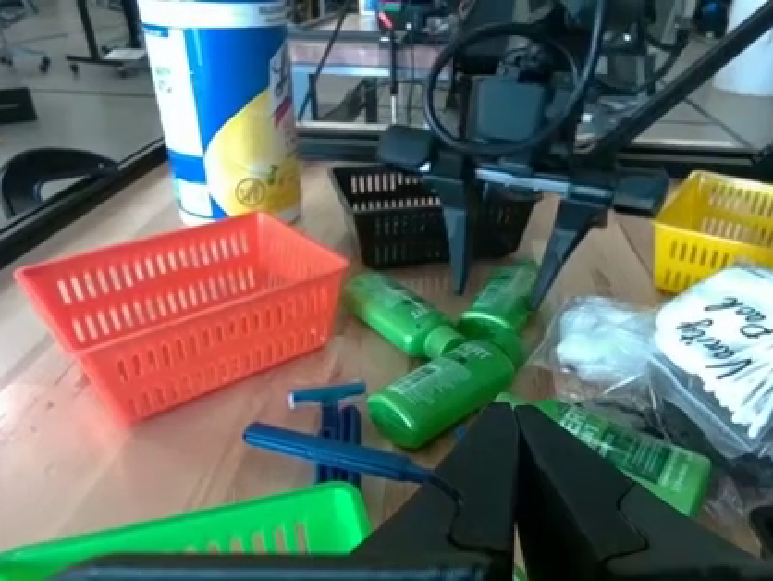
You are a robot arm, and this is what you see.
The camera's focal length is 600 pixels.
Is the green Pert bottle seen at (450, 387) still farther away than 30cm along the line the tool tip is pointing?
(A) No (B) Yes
(A) No
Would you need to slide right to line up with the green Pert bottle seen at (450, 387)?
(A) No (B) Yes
(A) No
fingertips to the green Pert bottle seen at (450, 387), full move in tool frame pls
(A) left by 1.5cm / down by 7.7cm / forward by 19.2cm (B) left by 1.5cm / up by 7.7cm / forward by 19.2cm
(A) left by 1.5cm / down by 7.7cm / forward by 19.2cm
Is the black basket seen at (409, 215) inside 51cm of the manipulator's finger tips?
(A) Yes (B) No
(A) Yes
